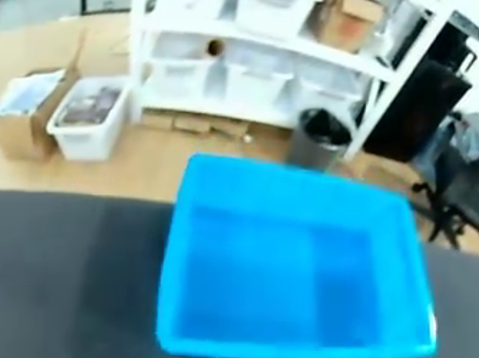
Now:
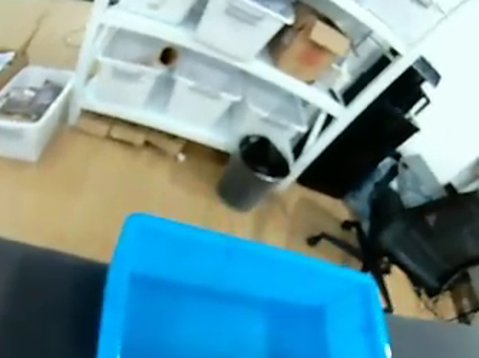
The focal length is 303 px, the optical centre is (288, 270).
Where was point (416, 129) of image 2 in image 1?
[469, 86]
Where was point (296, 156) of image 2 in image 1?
[357, 125]
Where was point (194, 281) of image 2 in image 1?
[249, 210]
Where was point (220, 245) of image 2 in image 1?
[263, 174]
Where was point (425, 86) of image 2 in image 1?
[469, 42]
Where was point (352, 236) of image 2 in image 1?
[422, 198]
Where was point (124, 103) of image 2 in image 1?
[183, 96]
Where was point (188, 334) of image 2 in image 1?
[246, 252]
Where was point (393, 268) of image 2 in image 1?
[466, 228]
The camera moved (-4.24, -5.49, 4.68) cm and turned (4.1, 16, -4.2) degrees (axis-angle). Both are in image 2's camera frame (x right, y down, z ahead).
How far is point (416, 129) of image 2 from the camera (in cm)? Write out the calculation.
In image 1: (469, 86)
Lens distortion: too large to triangulate
Estimated depth ≈ 133.0 cm
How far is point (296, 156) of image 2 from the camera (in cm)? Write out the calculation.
In image 1: (357, 125)
Lens distortion: too large to triangulate
Estimated depth ≈ 144.3 cm
